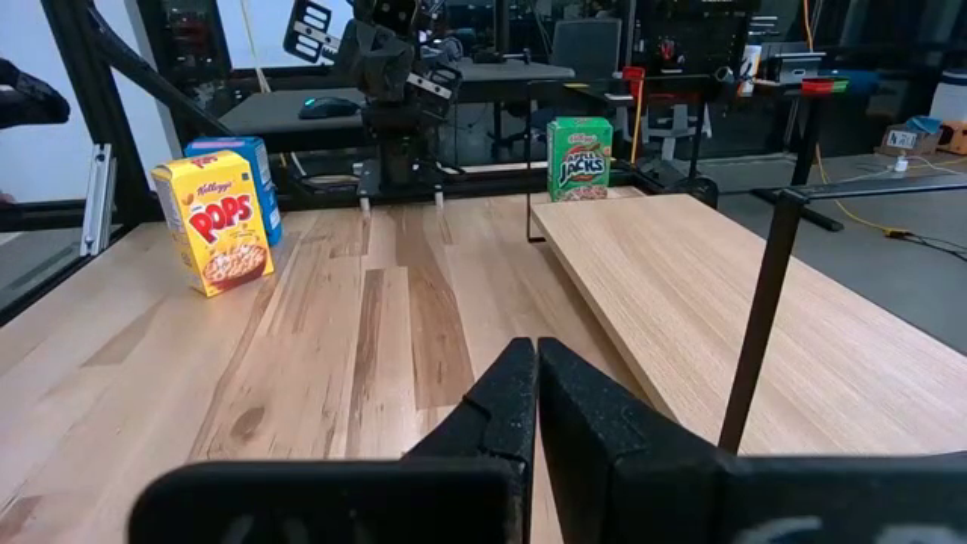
Q1. Determine if the end effector, advanced 700 millimeters along its pointing direction, would still be short of the yellow cereal box near [206, 186]. (Y/N)
A1. N

Q2. Looking at the image, is the yellow cereal box near [206, 186] situated on the gripper's left or right?
A2. left

